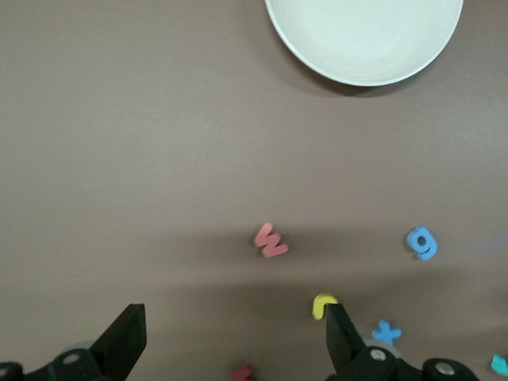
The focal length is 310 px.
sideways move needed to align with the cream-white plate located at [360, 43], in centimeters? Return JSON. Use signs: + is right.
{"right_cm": 12}
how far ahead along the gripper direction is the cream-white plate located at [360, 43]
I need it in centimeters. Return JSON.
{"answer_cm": 17}
